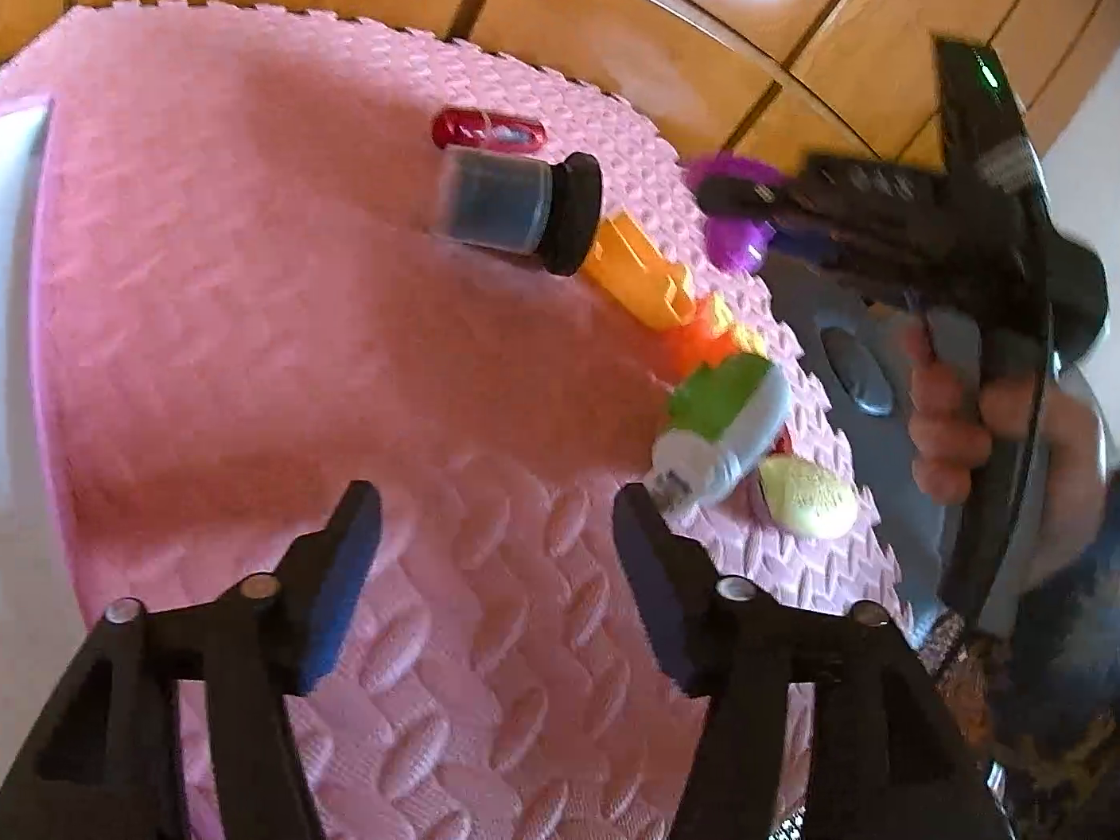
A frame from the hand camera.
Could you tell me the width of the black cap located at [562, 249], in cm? 2.1cm.
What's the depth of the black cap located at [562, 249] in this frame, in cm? 20.0cm.
